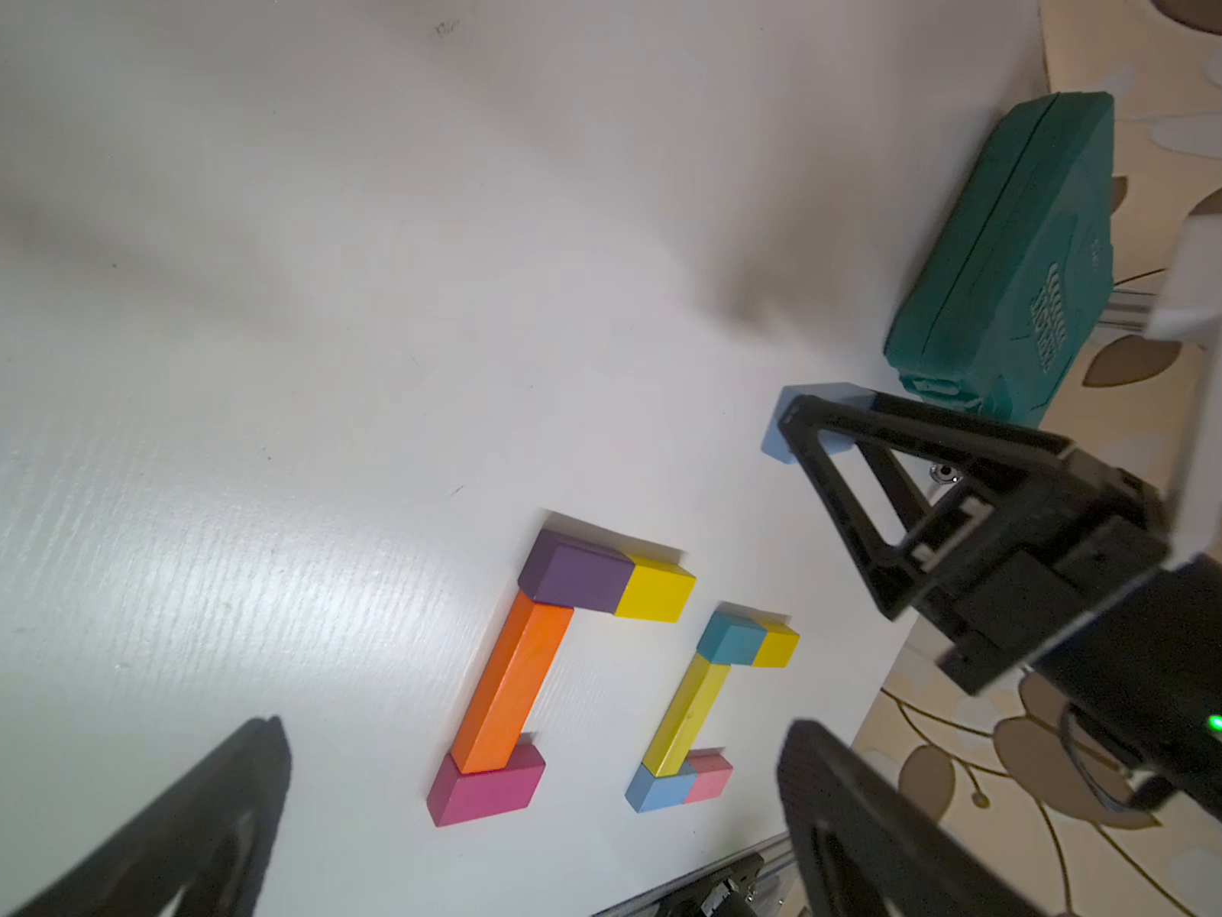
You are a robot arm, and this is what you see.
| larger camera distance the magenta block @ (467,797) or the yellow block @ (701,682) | the yellow block |
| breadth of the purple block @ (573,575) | 3.2 cm |
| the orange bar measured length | 8.8 cm |
